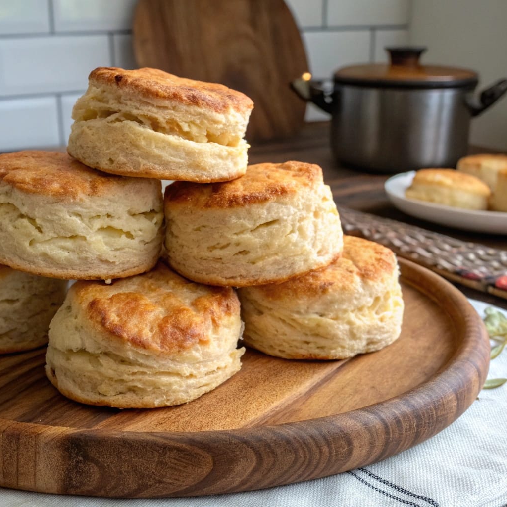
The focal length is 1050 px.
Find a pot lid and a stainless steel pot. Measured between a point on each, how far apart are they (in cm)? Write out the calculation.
Pot lid: at (406, 73), depth ~ 123.6 cm
Stainless steel pot: at (400, 112), depth ~ 122.6 cm
Gap across the image ~ 4.8 cm
Depth gap = 123.6 - 122.6 = 1.0 cm
Straight-line distance = sqrt(gap across the image**2 + depth gap**2) = sqrt(4.8**2 + 1.0**2) = 4.9 cm
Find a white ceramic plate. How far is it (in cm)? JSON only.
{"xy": [505, 220], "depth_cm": 103.1}
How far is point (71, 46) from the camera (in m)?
1.391
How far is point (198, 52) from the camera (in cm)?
139.2
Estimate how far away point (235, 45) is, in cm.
142.6
